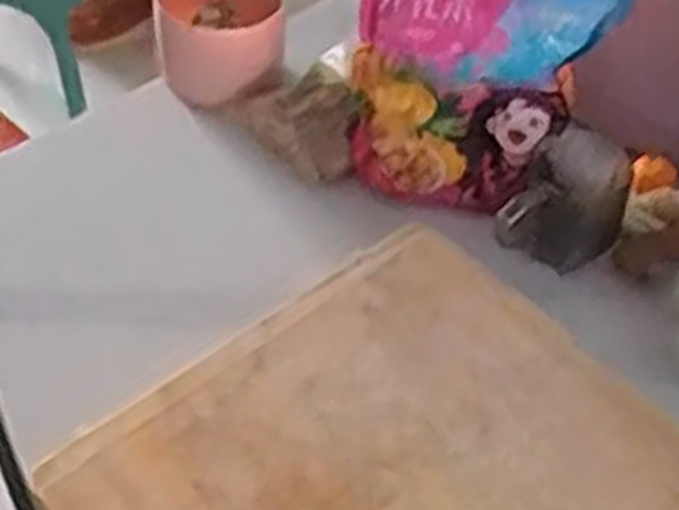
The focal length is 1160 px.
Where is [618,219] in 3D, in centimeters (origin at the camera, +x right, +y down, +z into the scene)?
(19.4, -2.5, 80.1)

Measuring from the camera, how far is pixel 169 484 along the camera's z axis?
0.676 meters

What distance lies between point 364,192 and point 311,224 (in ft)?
0.175

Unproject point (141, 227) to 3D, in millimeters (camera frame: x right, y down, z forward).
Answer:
(-139, -19, 827)

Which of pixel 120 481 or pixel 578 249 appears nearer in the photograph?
pixel 120 481

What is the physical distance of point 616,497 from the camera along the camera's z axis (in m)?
0.676

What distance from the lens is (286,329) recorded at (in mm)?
757

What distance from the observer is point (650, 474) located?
685 millimetres

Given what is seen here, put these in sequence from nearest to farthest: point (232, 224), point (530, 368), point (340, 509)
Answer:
point (340, 509) → point (530, 368) → point (232, 224)

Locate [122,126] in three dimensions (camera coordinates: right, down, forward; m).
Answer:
(-0.165, -0.097, 0.901)

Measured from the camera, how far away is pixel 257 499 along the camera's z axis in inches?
26.42

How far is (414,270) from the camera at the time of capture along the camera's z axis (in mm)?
799

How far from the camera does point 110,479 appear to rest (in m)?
0.676

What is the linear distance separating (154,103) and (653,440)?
1.524 feet

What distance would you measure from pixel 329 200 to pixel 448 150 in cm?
9.4

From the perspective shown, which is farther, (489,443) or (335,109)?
(335,109)

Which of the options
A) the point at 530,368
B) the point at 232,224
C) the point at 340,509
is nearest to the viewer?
the point at 340,509

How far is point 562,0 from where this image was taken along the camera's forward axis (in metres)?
0.720

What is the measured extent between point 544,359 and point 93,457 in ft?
0.946

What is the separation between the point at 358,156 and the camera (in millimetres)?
875

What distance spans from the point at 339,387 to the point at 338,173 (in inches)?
8.25

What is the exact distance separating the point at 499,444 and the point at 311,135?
293 mm

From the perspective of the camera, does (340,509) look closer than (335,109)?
Yes
